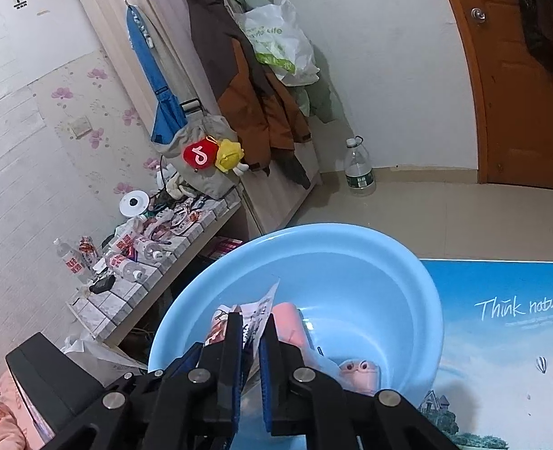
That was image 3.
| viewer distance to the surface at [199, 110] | 90.8 cm |
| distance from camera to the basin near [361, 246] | 27.1 cm |
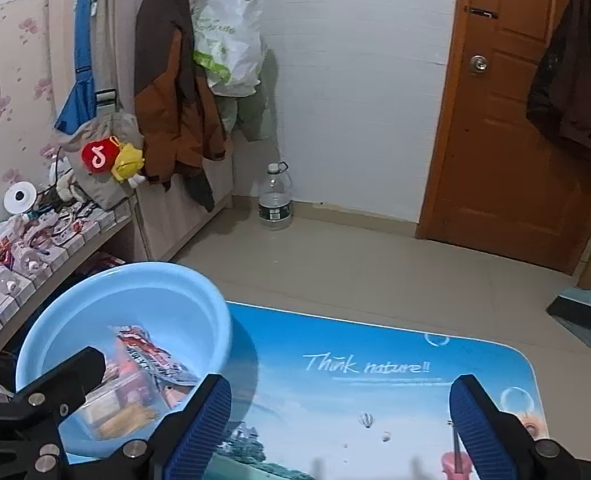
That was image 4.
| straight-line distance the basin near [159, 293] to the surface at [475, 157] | 140.4 cm |
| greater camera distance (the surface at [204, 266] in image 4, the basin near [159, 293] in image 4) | the surface at [204, 266] in image 4 |
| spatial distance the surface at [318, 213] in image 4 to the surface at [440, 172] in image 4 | 64.5 cm |
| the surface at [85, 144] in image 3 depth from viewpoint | 94.0 cm |
